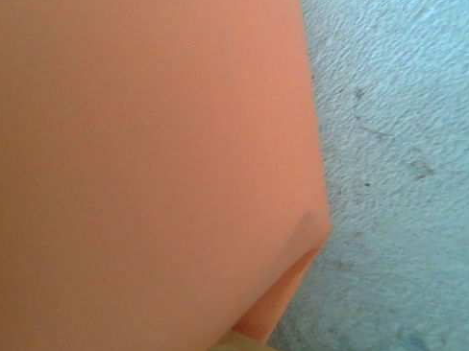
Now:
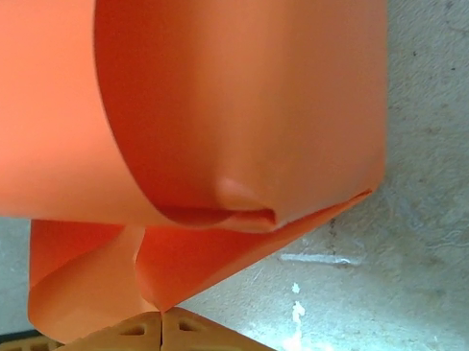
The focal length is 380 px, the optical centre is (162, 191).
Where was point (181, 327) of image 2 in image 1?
on the gripper
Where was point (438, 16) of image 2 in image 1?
[346, 108]
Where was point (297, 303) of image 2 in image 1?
out of view
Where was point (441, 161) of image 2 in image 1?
[355, 309]
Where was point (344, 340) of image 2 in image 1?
out of view
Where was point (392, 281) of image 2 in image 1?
out of view
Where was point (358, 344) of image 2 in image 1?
out of view
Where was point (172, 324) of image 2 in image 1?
on the gripper
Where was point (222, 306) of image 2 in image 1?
out of view
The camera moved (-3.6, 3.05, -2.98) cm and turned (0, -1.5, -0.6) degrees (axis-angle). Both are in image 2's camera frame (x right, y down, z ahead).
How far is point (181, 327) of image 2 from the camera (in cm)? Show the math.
Match in image 1: it moves with the camera, so can't triangulate
Estimated depth ≈ 8.2 cm
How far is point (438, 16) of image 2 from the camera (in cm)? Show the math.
Match in image 1: (346, 108)
Lens distortion: small
With the camera's turn undone = (346, 108) rotated by (0, 1.5, 0.6) degrees = (359, 109)
Disparity in y = 109 - 16 = 93 px
Pixels from centre = 109 - 191 = -82 px
Depth = (focal length × move down - pixels from centre × move ahead) / disparity = (380 × 3.05 - (-82) × (-2.98)) / 93 = (1159 - 244.36) / 93 = 914.64 / 93 = 9.8 cm
